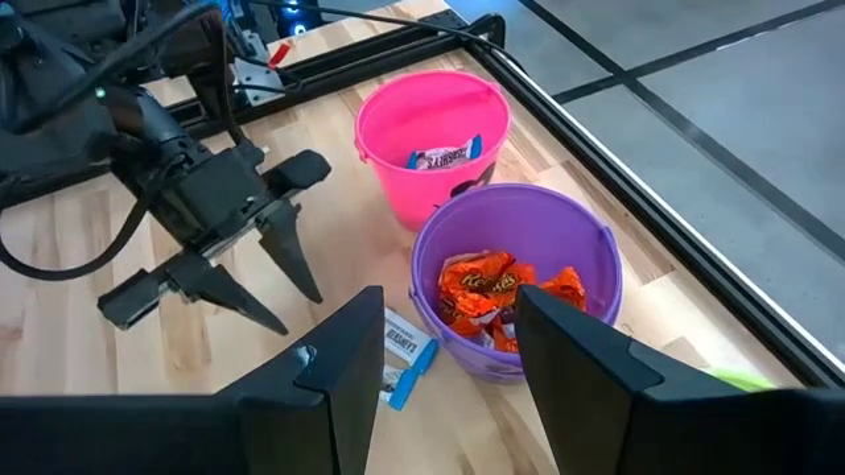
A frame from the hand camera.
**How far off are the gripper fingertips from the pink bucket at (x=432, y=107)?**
396mm

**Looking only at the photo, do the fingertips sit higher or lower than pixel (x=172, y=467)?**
higher

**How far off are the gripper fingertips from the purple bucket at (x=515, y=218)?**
271mm

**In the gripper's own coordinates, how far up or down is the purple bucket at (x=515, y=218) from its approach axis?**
down by 59mm

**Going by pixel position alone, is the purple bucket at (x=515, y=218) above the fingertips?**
yes

